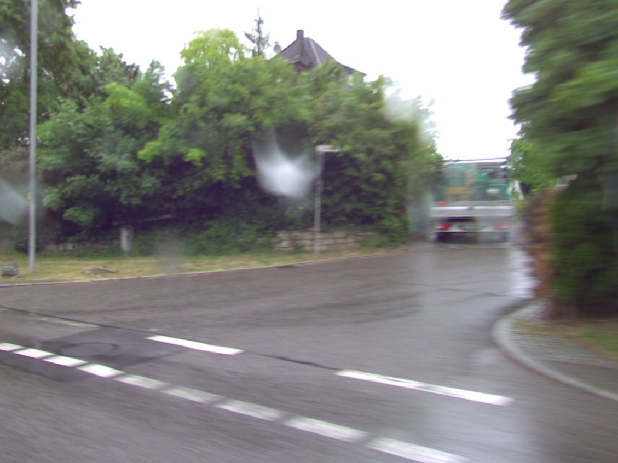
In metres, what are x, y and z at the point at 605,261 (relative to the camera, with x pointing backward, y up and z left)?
(-7.02, -0.34, -3.43)

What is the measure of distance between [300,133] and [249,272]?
4.74m

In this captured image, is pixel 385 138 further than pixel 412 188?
No

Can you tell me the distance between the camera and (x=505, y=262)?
1346 cm

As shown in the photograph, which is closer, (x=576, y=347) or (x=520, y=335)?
(x=576, y=347)

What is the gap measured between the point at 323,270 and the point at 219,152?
492 centimetres

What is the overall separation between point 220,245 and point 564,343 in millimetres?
11869

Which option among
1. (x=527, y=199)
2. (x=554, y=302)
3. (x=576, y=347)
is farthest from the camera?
(x=527, y=199)

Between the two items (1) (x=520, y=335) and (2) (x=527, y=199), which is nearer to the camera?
(1) (x=520, y=335)

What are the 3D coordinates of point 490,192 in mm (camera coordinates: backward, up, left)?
(-16377, 1071, -5015)

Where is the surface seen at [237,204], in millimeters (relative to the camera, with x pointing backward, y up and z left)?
(-20130, 977, 2683)

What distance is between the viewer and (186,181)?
16683 mm

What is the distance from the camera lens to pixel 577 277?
286 inches

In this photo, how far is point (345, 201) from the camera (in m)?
16.3

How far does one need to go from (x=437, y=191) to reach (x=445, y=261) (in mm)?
4025

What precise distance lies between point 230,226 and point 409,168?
5842 mm

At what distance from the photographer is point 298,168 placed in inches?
618

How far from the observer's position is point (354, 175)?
15.5 meters

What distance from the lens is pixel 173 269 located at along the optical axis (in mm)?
14618

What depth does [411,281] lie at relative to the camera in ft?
38.9

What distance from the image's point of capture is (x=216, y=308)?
9566 millimetres

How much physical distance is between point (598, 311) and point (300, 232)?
10.1 m

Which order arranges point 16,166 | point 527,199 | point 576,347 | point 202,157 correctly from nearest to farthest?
point 576,347
point 527,199
point 202,157
point 16,166
